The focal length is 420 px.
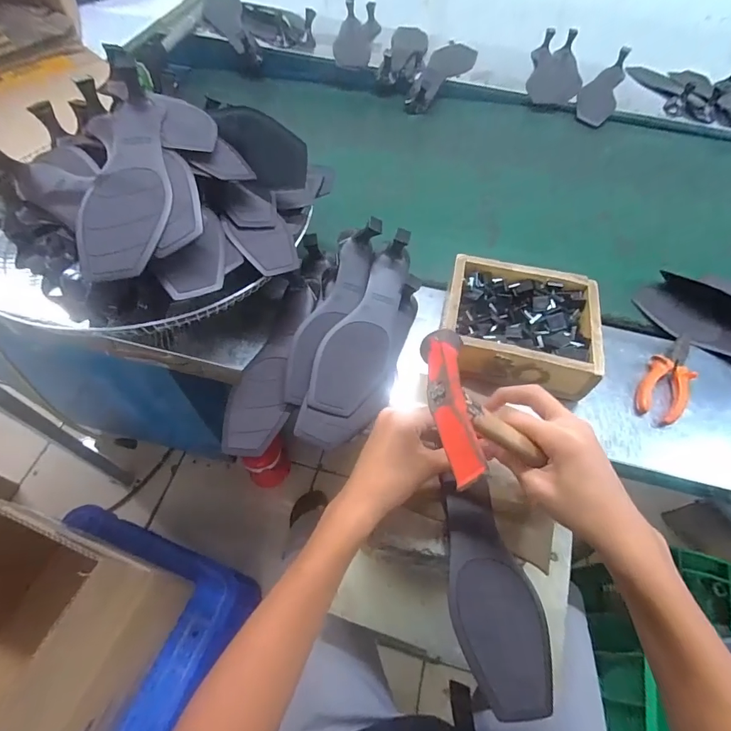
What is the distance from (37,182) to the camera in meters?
0.440

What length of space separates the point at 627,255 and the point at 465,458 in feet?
1.878

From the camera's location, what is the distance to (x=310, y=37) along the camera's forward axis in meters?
0.934

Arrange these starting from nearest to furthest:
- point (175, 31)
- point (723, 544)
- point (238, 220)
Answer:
1. point (238, 220)
2. point (175, 31)
3. point (723, 544)

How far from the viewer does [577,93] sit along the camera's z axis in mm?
885

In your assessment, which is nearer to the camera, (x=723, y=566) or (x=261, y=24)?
(x=723, y=566)

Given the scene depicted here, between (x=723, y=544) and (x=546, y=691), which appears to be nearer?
(x=546, y=691)

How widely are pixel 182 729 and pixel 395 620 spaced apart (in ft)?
0.826

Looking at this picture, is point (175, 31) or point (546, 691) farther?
point (175, 31)

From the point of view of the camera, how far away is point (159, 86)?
896 millimetres

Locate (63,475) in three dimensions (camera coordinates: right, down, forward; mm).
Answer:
(-819, 298, 1150)

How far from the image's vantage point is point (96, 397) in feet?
3.413

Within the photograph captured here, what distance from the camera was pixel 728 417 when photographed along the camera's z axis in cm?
54.0

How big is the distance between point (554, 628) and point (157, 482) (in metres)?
1.051

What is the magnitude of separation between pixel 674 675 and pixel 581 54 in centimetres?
195.5

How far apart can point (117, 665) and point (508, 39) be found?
214.0cm

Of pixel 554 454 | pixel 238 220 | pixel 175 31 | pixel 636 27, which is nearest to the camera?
pixel 554 454

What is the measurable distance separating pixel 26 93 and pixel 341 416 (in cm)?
87.9

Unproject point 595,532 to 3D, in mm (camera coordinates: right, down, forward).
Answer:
(170, 124, 314)

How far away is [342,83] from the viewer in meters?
0.912

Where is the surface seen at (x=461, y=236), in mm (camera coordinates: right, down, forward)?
(160, -215, 708)

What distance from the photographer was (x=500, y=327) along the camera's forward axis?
52.6 centimetres

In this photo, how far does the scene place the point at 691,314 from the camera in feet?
1.978
